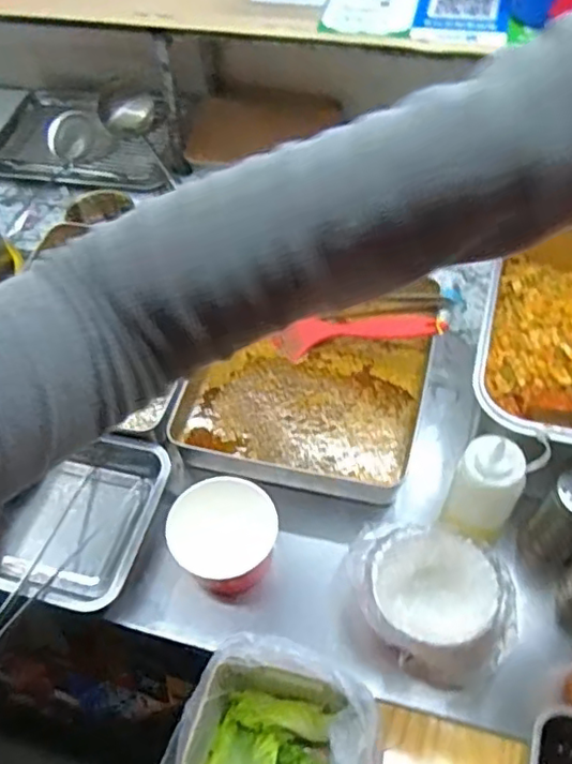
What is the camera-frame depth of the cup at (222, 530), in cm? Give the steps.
Edges: (223, 476), (223, 598)
Real size across the view ~ 13.4 cm
Size in pixels = 598 - 476 = 122 px
Focal length ~ 660 px
Depth = focal length * real size / size in pixels = 660 * 13.4 / 122 = 72.5 cm
